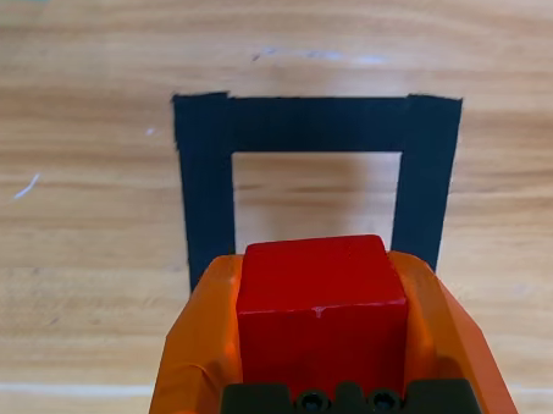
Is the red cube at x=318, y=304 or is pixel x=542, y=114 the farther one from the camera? Pixel x=542, y=114.
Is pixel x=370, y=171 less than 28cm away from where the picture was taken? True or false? True.
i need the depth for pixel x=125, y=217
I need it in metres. Roughly 0.189m.
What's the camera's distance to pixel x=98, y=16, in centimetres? Roughly 16.5cm.
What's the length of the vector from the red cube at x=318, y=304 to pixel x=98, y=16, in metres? Roughly 0.123m.
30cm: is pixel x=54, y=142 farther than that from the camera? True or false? False.
